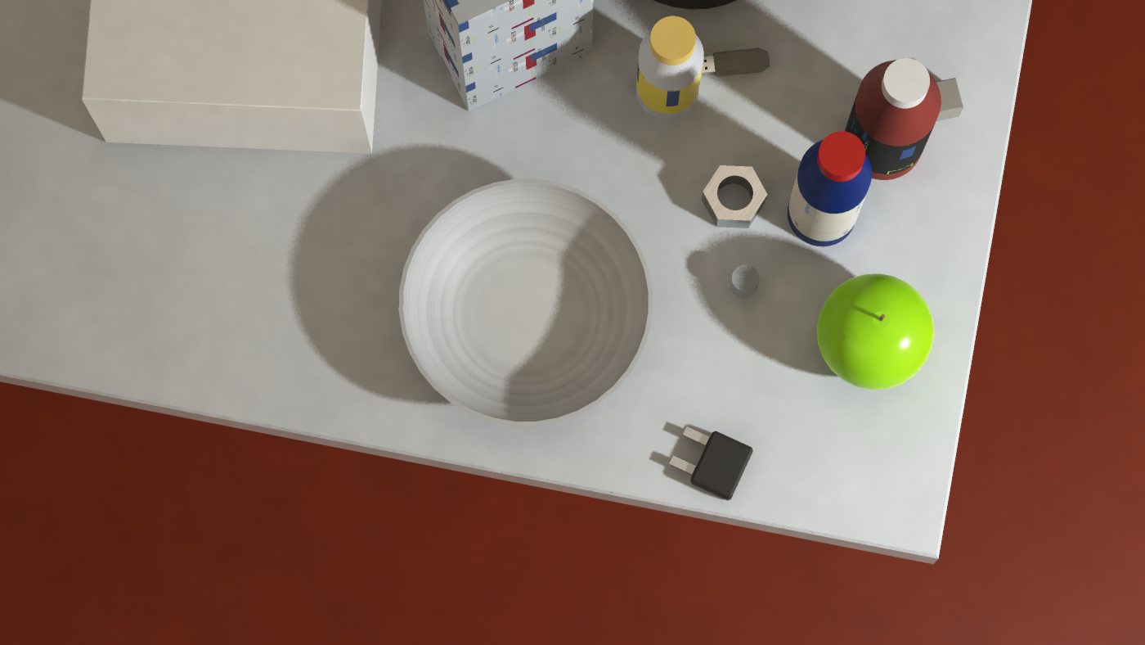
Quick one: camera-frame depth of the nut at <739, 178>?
The camera sees the nut at <739, 178> at a depth of 1.87 meters.
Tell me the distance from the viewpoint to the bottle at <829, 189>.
The camera is separated from the bottle at <829, 189> by 1.76 meters.
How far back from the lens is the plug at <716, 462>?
From the look of it, the plug at <716, 462> is 1.82 meters from the camera.
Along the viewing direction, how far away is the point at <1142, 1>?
Seen from the camera, the point at <1142, 1> lies at a depth of 2.84 meters.
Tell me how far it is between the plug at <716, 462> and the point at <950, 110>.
The plug at <716, 462> and the point at <950, 110> sit about 0.30 meters from each other.
